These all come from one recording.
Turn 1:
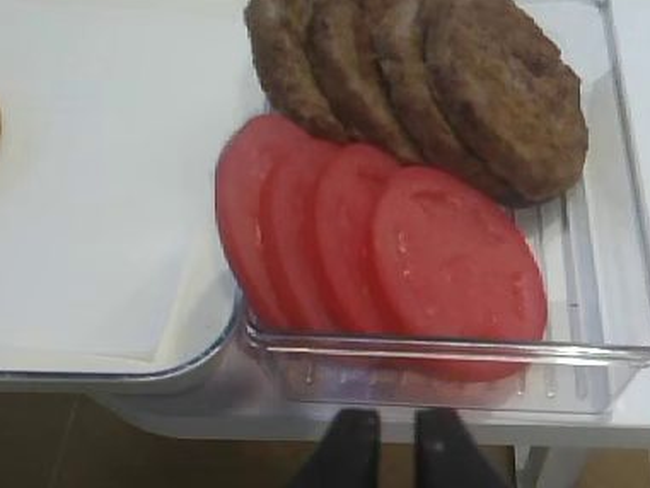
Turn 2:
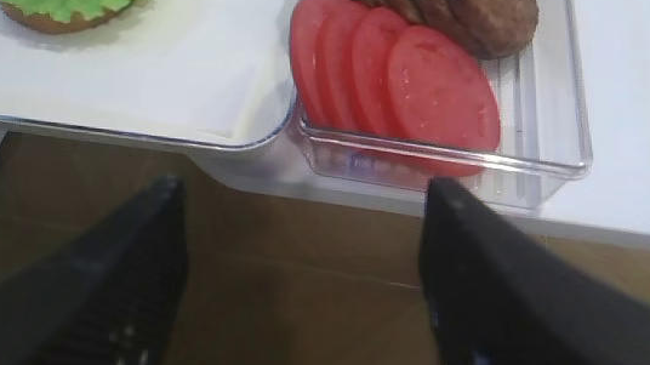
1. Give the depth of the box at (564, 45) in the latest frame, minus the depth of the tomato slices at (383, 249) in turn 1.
4.1 centimetres
